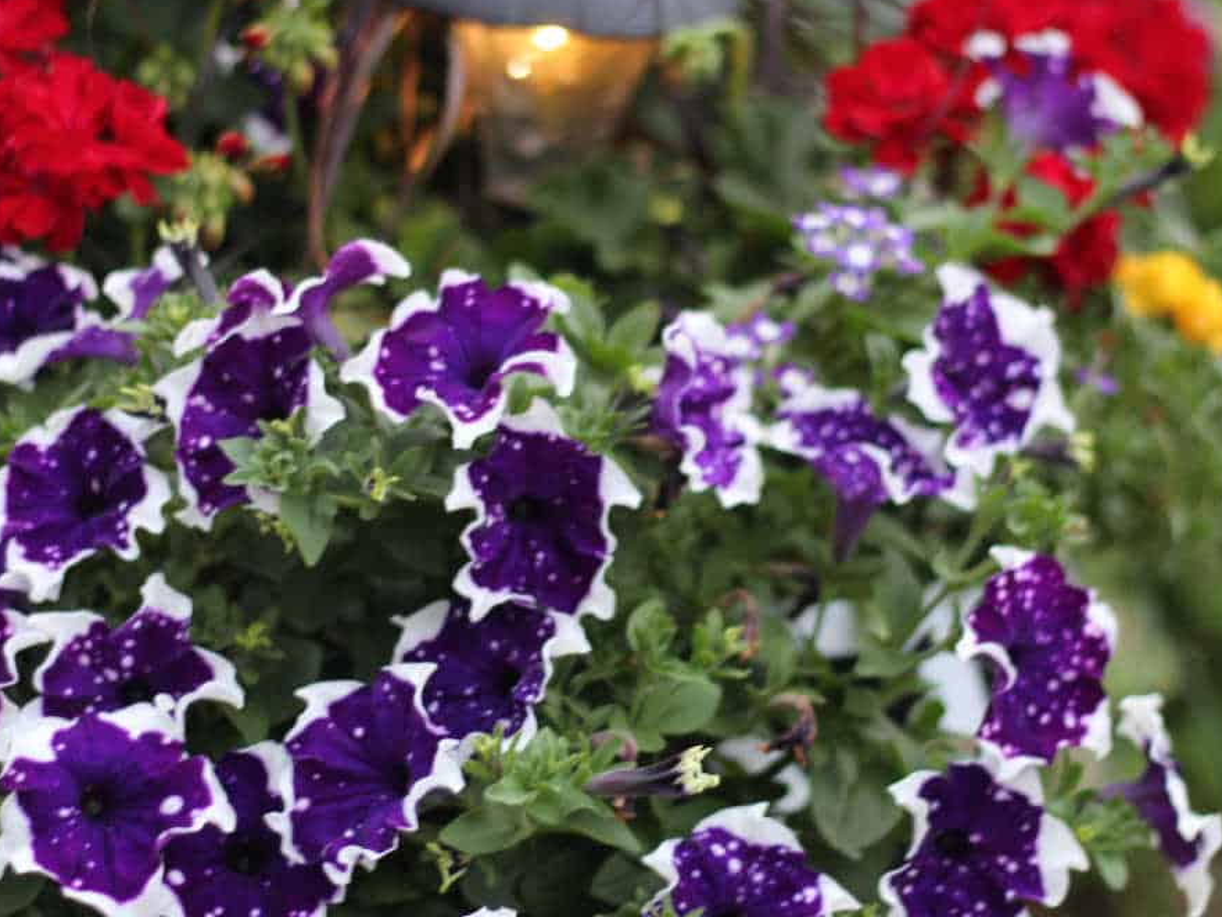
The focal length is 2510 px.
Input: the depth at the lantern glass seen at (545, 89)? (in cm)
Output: It's roughly 84.8 centimetres from the lens.
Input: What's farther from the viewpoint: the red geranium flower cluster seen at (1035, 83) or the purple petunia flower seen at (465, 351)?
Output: The red geranium flower cluster is farther.
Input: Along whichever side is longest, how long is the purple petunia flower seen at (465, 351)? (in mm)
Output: Roughly 62 millimetres at its longest.
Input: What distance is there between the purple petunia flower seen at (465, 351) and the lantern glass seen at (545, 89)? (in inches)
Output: Somewhere around 7.7 inches.
